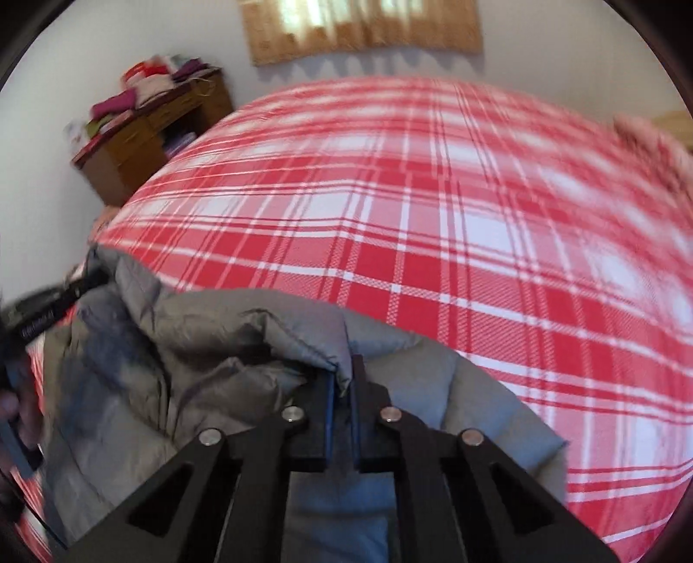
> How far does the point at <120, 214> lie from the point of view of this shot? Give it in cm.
41 centimeters from the camera.
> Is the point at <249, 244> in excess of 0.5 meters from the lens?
No
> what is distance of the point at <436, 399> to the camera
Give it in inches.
Roughly 5 inches.
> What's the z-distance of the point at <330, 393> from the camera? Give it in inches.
Close to 4 inches.
